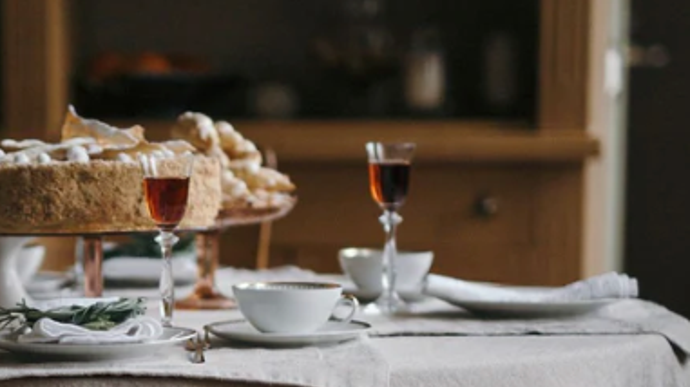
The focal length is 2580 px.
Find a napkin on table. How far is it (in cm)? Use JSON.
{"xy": [533, 293], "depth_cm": 265.4}
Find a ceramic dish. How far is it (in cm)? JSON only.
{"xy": [531, 308], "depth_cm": 242.6}
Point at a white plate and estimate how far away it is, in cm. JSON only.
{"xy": [84, 348], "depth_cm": 209.2}
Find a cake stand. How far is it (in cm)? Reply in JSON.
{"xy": [8, 248], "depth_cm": 263.3}
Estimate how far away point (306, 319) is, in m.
2.226
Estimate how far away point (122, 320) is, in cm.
220.0
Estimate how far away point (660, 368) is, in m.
2.303
